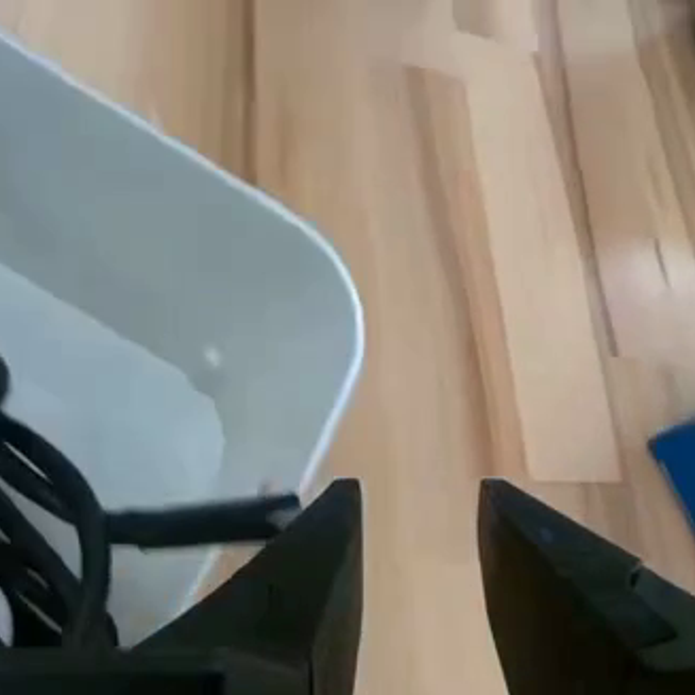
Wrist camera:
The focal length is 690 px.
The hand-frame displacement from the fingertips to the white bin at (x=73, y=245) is 0.086m to the left, 0.028m up and 0.081m forward.
